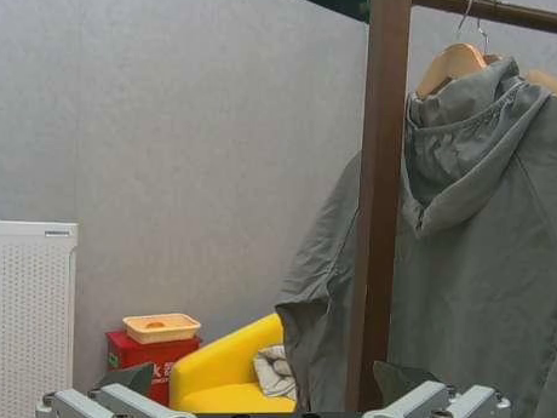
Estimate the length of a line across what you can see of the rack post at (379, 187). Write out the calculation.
Real size ≈ 4.5 cm
Endpoints: (360, 186), (398, 188)
Apparent size = √((398 − 360)² + (188 − 186)²) = 38 px
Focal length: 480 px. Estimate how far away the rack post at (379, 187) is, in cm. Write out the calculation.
Depth = focal length × real size ÷ apparent size = 480 × 4.5 ÷ 38 = 56.8 cm
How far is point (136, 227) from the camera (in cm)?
201.2
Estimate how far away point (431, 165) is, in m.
0.57
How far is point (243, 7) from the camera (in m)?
2.15
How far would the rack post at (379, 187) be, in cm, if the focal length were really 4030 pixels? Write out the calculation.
Depth = focal length × real size ÷ apparent size = 4030 × 4.5 ÷ 38 = 477.2 cm
